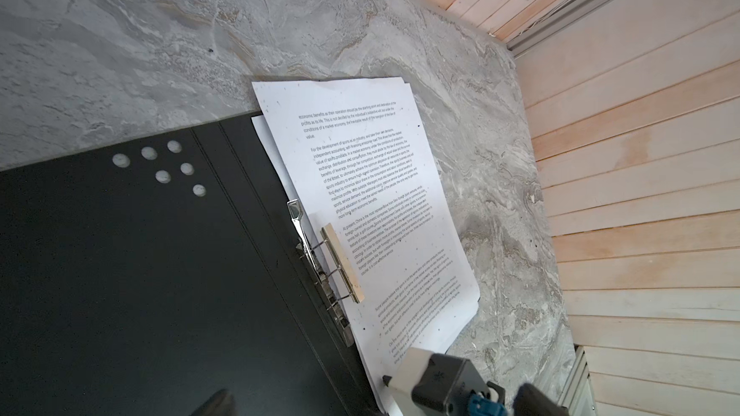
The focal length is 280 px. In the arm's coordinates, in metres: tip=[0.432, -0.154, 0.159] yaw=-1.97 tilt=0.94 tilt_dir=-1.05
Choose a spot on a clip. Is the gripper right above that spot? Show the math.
Clip: at (324, 260)
Spot straight below the gripper: (241, 355)
Offset right in the image ≈ 0.063 m
Offset up in the image ≈ 0.069 m
Image right, in the arm's axes = (cos(yaw), sin(yaw)) = (cos(-1.97), sin(-1.97)) = (-0.389, -0.921)
Image up, in the arm's axes = (-sin(yaw), cos(yaw)) = (0.921, -0.389)
Move = offset right · image right + offset up · image up = 0.063 · (-0.389, -0.921) + 0.069 · (0.921, -0.389) = (0.039, -0.085) m
New position = tip + move = (0.432, -0.154) + (0.039, -0.085) = (0.471, -0.239) m
Distance to move = √(0.039² + (-0.085)²) = 0.094 m
Lined up (within 0.02 m)? 0.094 ≥ 0.02, so no
